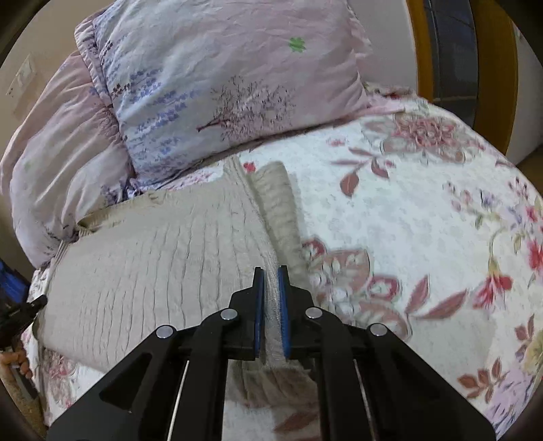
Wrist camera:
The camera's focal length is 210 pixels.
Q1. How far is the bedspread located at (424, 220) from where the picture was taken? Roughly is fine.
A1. roughly 0.14 m

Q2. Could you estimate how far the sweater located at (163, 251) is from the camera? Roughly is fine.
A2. roughly 0.17 m

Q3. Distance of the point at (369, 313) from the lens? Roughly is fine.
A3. roughly 0.11 m

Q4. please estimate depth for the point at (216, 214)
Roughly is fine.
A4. roughly 0.18 m

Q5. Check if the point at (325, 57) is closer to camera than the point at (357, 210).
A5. nope

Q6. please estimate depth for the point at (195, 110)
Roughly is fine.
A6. roughly 0.24 m

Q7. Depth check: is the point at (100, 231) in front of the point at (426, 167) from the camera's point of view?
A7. nope

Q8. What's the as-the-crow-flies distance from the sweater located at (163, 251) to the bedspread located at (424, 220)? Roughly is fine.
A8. roughly 0.23 m

